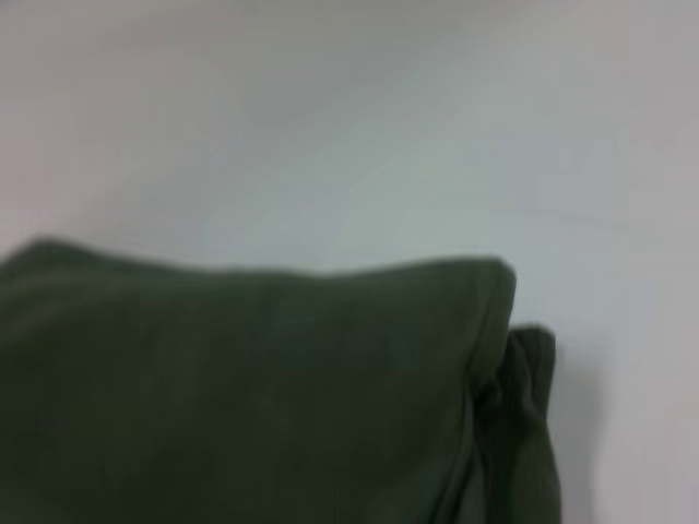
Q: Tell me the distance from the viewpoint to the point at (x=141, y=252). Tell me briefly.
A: Roughly 37.2 centimetres.
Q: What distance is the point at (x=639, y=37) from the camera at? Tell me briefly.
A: Around 66.0 centimetres.
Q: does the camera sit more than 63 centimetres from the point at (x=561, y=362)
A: No.
